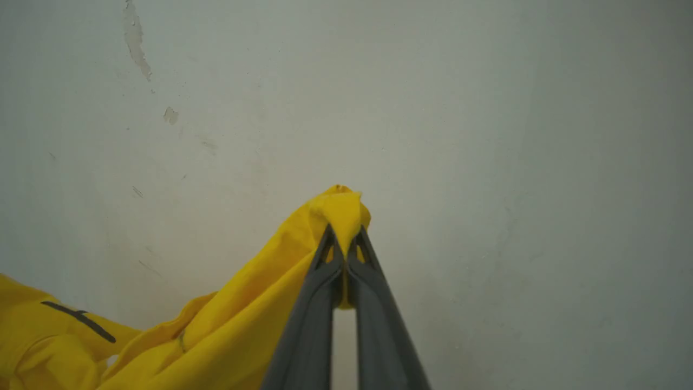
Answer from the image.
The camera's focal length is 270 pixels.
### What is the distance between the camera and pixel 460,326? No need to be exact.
About 27 centimetres.

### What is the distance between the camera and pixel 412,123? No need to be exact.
About 24 centimetres.

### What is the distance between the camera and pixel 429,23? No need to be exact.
About 22 centimetres.

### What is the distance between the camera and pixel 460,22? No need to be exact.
About 22 centimetres.

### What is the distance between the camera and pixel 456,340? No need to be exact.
About 28 centimetres.

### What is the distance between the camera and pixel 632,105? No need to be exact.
About 21 centimetres.

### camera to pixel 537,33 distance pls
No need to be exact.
About 21 centimetres.

